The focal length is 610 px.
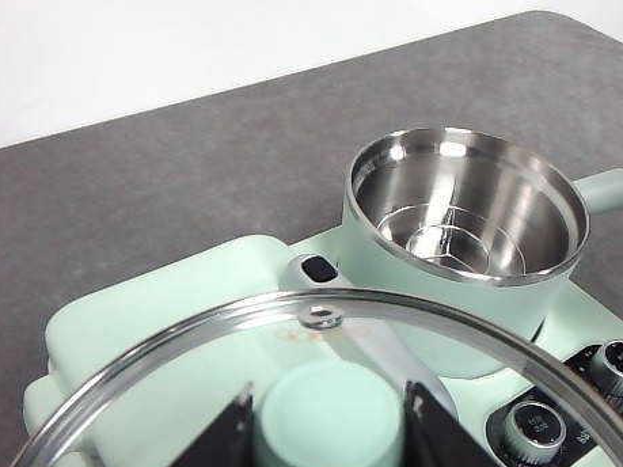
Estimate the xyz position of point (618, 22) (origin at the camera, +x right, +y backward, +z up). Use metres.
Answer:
(0.590, -1.194, 0.406)

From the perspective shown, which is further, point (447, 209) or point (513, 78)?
point (513, 78)

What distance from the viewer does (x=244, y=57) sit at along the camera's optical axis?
748mm

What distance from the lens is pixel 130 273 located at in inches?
20.41

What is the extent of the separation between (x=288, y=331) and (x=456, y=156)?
0.821 feet

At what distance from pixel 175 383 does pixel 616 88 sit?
2.512ft

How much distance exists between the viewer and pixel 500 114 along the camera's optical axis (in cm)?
76.0

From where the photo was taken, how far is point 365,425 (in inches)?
4.08

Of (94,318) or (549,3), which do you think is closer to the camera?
(94,318)

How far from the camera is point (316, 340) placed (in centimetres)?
25.3

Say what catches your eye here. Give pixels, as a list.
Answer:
- glass lid [158,383]

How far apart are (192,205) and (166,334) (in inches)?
16.83

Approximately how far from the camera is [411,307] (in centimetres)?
18.2

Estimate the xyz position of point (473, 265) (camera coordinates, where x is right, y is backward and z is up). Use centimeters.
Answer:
(12.1, -45.6, -2.4)

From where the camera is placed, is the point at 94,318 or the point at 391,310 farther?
the point at 94,318

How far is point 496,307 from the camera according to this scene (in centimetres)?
35.5

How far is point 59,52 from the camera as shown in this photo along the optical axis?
0.62 m

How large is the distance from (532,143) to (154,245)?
447 millimetres
